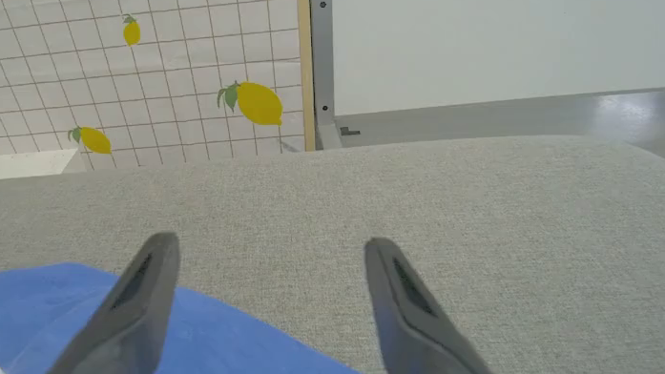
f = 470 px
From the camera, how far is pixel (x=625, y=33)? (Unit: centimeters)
106.9 centimeters
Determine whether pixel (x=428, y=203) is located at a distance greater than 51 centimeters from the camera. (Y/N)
N
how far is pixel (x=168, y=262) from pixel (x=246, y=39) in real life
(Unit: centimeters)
76.4 centimeters
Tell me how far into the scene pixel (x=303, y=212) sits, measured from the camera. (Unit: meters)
0.321 meters
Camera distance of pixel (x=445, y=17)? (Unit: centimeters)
100.4 centimeters
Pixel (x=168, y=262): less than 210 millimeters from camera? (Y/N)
Y
